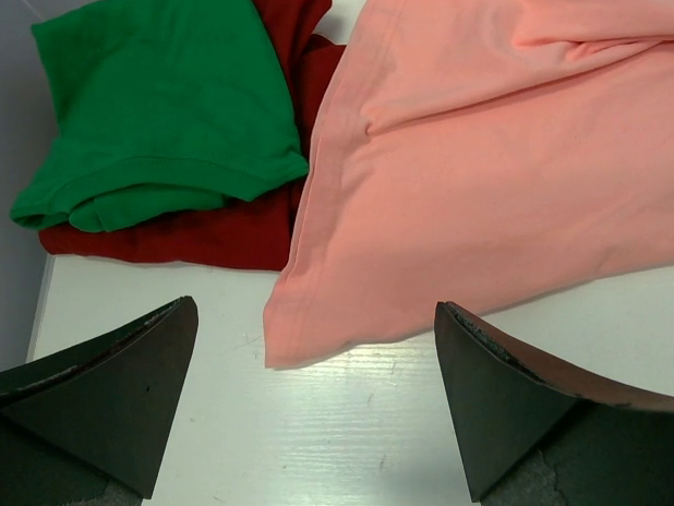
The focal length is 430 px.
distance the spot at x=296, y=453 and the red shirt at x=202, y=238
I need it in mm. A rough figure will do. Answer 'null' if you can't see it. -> Approx. 172 millimeters
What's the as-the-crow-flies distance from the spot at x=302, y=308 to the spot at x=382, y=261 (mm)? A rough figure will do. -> Approx. 68 millimeters
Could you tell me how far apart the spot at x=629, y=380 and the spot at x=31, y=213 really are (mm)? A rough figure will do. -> Approx. 426 millimeters
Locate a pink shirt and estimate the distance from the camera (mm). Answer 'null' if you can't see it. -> x=485, y=178, 321 millimeters
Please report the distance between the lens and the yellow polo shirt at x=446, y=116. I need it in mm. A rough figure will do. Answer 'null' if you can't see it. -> null
